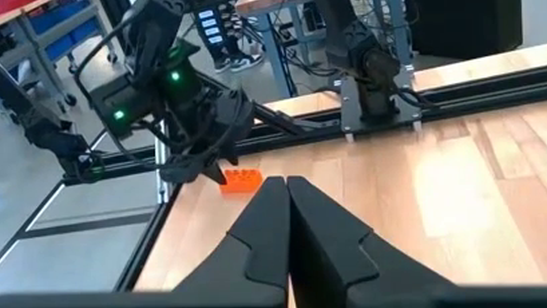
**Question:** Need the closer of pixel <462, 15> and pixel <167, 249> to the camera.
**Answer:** Should be pixel <167, 249>.

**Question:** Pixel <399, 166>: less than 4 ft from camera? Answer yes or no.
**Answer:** yes

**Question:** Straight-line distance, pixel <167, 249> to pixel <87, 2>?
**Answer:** roughly 14.3 ft

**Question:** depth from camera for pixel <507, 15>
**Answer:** Around 7.7 ft.

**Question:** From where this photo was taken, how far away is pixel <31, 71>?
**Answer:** Pixel <31, 71> sits about 12.2 ft away.

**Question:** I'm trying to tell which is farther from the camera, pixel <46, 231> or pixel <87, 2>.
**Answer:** Pixel <87, 2> is further.

